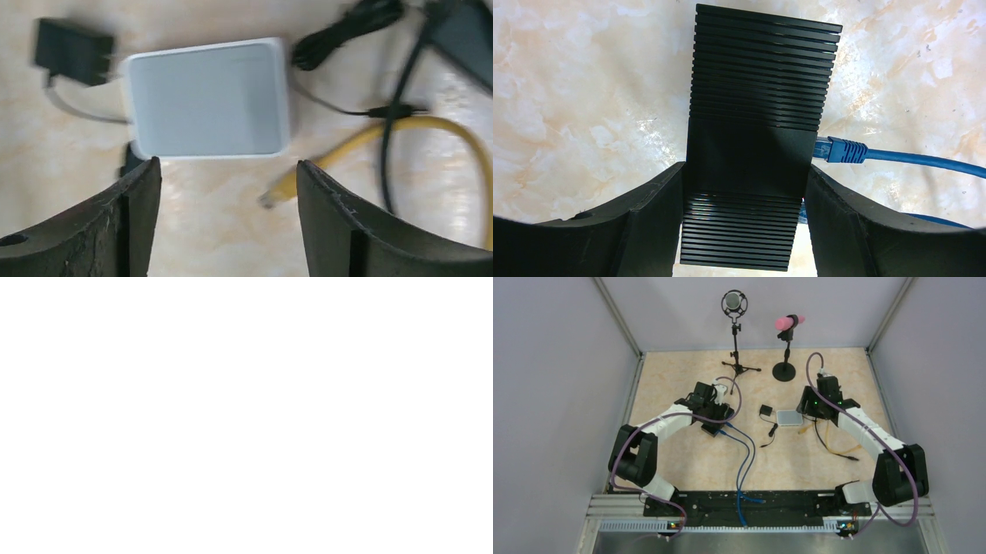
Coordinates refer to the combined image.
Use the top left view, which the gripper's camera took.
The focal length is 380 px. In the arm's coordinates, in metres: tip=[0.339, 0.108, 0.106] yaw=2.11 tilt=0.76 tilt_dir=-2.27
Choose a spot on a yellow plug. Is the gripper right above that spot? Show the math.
Yellow plug: pixel (276, 191)
Spot straight below the gripper: (269, 133)
Gap right in the picture ≈ 0.002 m
Gap up in the picture ≈ -0.044 m
Picture right, in the arm's axes = (cos(yaw), sin(yaw)) = (cos(2.11), sin(2.11)) = (-0.513, 0.858)
Picture up, in the arm's axes = (-sin(yaw), cos(yaw)) = (-0.858, -0.513)
Move = gap right × picture right + gap up × picture up = 0.002 × (-0.513, 0.858) + (-0.044) × (-0.858, -0.513) = (0.037, 0.024) m
New position = tip + move = (0.339, 0.108) + (0.037, 0.024) = (0.376, 0.132) m
Distance to move = √(0.037² + 0.024²) = 0.044 m
Lined up (within 0.02 m)? 0.044 ≥ 0.02, so no
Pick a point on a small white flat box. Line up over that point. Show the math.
Small white flat box: pixel (208, 98)
Spot straight below the gripper: (269, 133)
Gap right in the picture ≈ -0.038 m
Gap up in the picture ≈ 0.019 m
Picture right, in the arm's axes = (cos(yaw), sin(yaw)) = (cos(2.11), sin(2.11)) = (-0.513, 0.858)
Picture up, in the arm's axes = (-sin(yaw), cos(yaw)) = (-0.858, -0.513)
Move = gap right × picture right + gap up × picture up = -0.038 × (-0.513, 0.858) + 0.019 × (-0.858, -0.513) = (0.003, -0.042) m
New position = tip + move = (0.339, 0.108) + (0.003, -0.042) = (0.342, 0.066) m
Distance to move = √(0.003² + (-0.042)²) = 0.042 m
Lined up before moving (within 0.02 m)? 0.042 ≥ 0.02, so no
